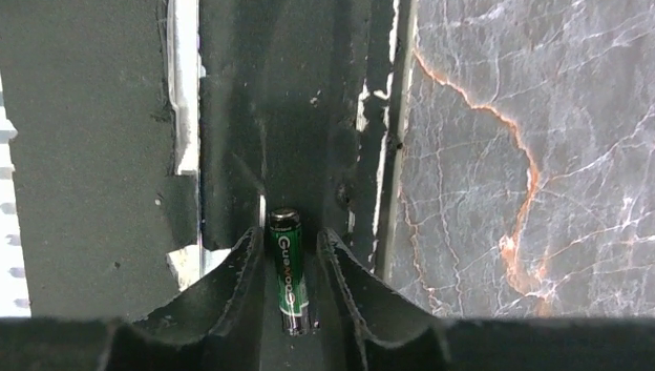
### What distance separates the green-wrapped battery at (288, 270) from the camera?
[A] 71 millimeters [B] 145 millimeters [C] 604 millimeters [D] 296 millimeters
[B] 145 millimeters

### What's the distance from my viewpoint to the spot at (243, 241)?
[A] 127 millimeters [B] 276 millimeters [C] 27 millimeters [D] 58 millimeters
[A] 127 millimeters

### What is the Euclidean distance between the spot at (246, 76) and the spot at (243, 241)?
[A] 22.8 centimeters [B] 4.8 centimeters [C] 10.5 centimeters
[B] 4.8 centimeters

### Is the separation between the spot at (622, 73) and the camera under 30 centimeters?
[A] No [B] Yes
[B] Yes

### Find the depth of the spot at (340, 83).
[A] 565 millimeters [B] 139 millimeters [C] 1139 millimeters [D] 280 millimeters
[B] 139 millimeters

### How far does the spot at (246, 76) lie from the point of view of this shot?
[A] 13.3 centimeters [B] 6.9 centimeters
[A] 13.3 centimeters

